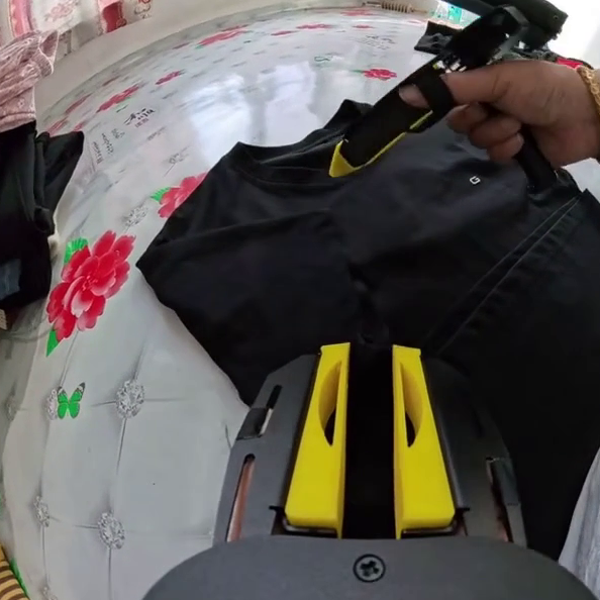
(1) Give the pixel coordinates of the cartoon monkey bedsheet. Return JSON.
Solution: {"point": null}
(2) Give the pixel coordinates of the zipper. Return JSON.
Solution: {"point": null}
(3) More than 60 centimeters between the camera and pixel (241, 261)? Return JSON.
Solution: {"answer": false}
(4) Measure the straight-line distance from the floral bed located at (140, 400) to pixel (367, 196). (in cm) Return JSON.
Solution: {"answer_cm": 32.0}
